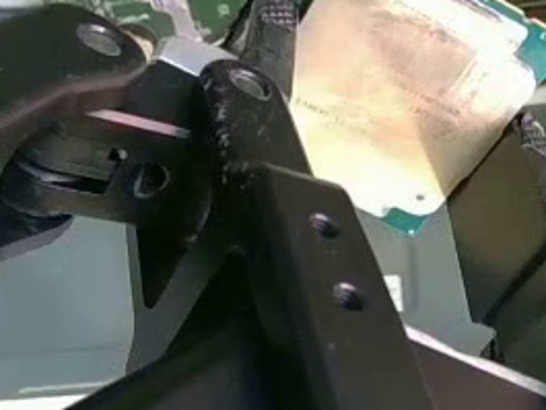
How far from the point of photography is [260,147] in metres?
0.100

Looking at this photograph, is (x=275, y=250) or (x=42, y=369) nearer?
(x=275, y=250)

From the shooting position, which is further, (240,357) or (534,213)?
(534,213)

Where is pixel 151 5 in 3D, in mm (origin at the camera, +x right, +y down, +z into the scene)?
(-48, -79, 322)

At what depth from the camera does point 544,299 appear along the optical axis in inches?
4.60

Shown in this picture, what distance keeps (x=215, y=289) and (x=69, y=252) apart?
0.744ft

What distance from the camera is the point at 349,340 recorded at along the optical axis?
7.4cm

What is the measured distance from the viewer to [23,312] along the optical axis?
0.283 m

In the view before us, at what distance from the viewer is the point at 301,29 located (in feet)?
0.442

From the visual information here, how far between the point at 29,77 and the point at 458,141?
0.082 m

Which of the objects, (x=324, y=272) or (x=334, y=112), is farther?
(x=334, y=112)

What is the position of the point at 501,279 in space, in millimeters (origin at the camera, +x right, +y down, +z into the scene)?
(36, 12, 129)

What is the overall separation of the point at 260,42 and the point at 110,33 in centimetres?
3.0

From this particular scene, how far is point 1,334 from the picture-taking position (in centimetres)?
27.5

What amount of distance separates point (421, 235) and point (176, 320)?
7.56 inches

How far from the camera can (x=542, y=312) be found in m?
0.115

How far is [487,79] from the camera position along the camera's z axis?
0.138 meters
